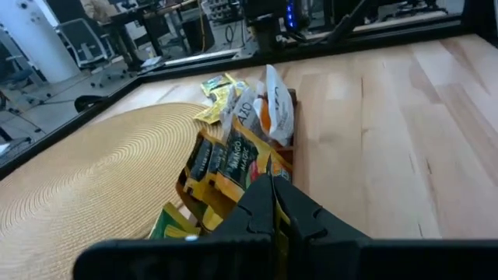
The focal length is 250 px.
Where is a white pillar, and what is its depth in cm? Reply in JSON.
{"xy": [23, 19], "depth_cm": 461.6}
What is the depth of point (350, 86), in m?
0.373
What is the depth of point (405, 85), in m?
0.338
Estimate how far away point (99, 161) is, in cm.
37.3
